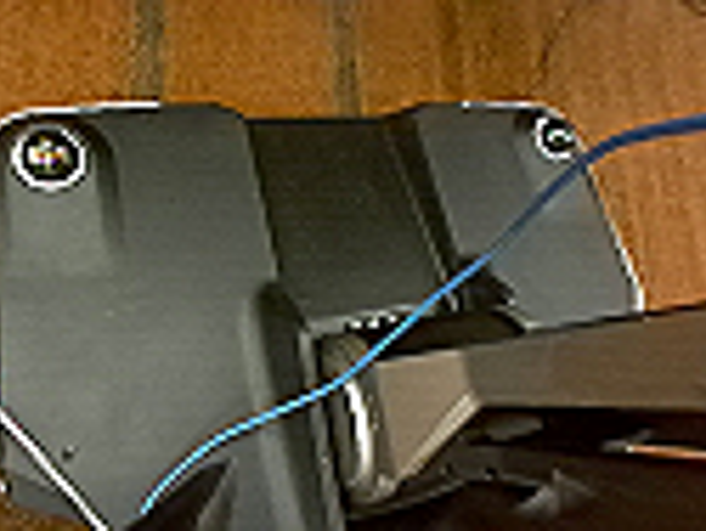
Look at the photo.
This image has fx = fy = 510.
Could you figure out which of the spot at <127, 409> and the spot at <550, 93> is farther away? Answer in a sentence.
Checking the spot at <127, 409> against the spot at <550, 93>, the farther from the camera turns out to be the spot at <550, 93>.
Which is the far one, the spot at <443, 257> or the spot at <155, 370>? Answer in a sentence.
Comparing the spot at <155, 370> and the spot at <443, 257>, the more distant object is the spot at <443, 257>.
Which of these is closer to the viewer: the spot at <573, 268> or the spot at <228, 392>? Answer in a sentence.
Of the spot at <573, 268> and the spot at <228, 392>, the shallower in depth is the spot at <228, 392>.
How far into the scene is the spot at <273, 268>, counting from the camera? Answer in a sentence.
The camera is separated from the spot at <273, 268> by 0.439 metres.
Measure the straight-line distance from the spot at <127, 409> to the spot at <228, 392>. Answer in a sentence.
The distance from the spot at <127, 409> to the spot at <228, 392> is 0.077 metres.
